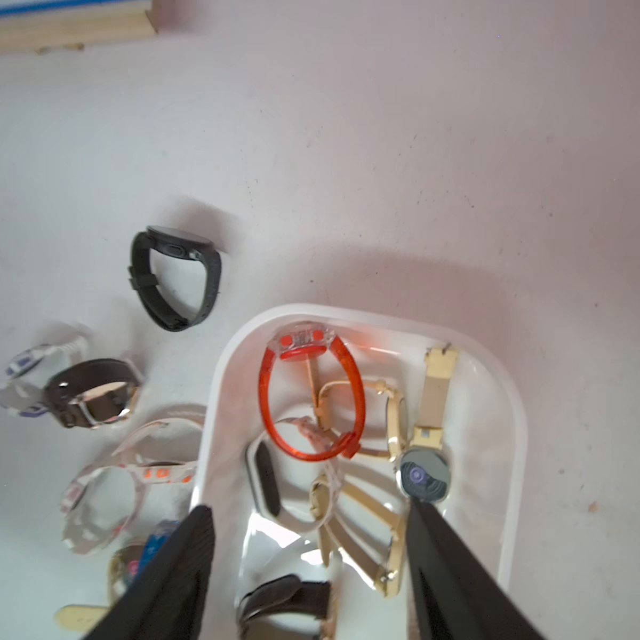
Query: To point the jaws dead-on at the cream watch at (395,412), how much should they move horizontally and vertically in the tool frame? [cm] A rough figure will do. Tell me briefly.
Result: It's 5cm to the right and 6cm down.
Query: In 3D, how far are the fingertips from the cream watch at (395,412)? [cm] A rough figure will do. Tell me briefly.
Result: 13cm, roughly.
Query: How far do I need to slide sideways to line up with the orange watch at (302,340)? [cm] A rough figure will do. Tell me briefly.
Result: My estimate is 1cm to the left.
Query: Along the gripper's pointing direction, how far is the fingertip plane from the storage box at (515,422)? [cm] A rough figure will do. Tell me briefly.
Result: About 7cm along the axis.
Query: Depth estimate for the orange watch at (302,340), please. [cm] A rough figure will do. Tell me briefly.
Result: Somewhere near 21cm.
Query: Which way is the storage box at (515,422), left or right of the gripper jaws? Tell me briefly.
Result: Hmm, right.
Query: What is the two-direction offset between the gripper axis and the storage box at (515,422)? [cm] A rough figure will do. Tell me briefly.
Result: You'd move 10cm to the right and 3cm down.
